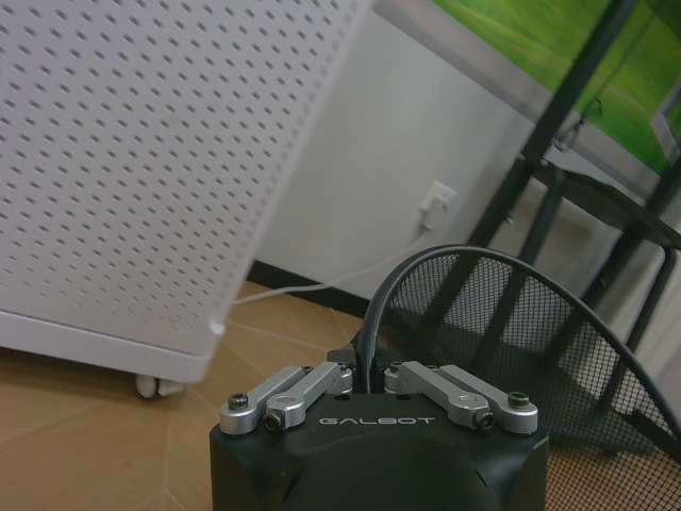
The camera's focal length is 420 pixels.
[request] How far away does the appliance at [139, 160] sit from the point where this was shot? No need to be exact. Write numbers in words.
[reply] Forty centimetres
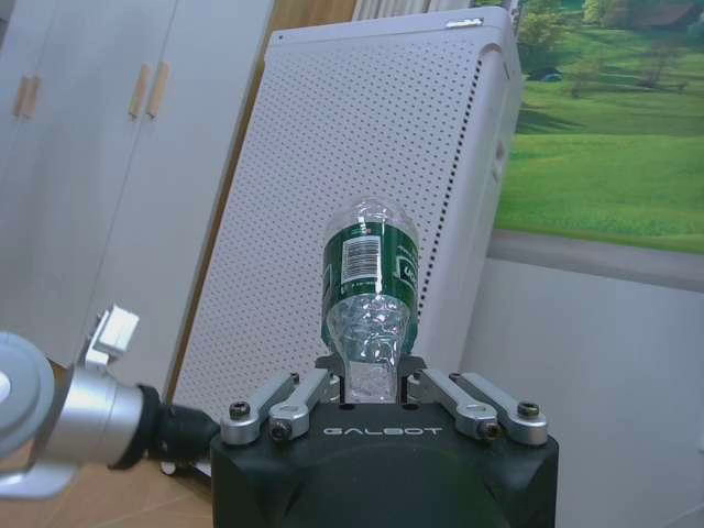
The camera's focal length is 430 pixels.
[request] How far away does the appliance at [363, 165] sit from the point where this was shot? No need to be exact. Write numbers in words.
[reply] Eighty-two centimetres
